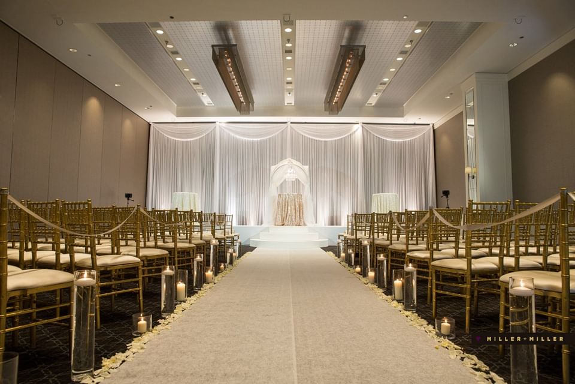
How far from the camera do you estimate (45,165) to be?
269 inches

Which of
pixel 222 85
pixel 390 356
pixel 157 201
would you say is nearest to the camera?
pixel 390 356

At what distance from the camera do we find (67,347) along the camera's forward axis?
2.33m

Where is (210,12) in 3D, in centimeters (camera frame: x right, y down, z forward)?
(-125, -290, 564)

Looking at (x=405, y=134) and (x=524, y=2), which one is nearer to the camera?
(x=524, y=2)

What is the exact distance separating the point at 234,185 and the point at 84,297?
10646 millimetres

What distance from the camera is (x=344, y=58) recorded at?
24.7ft

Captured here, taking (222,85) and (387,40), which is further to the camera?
(222,85)

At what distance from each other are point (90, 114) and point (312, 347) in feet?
27.7

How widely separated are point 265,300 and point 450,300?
1980 mm

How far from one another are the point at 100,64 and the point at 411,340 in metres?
8.04

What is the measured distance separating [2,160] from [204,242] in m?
3.72

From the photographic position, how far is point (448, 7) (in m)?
5.43

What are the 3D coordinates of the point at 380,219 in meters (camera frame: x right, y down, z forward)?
(1.58, 0.47, 5.91)

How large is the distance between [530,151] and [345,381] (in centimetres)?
717

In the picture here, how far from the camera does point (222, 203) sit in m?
12.3

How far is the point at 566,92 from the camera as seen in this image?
602 cm

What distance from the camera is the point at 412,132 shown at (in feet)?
41.1

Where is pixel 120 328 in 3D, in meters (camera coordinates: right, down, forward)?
(-1.30, 1.06, 2.71)

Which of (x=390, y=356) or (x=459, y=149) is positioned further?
(x=459, y=149)

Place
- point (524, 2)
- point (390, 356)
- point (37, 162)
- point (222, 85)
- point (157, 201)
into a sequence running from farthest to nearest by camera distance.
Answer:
1. point (157, 201)
2. point (222, 85)
3. point (37, 162)
4. point (524, 2)
5. point (390, 356)

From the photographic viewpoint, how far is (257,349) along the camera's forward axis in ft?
7.18

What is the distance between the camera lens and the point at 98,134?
8.77 meters
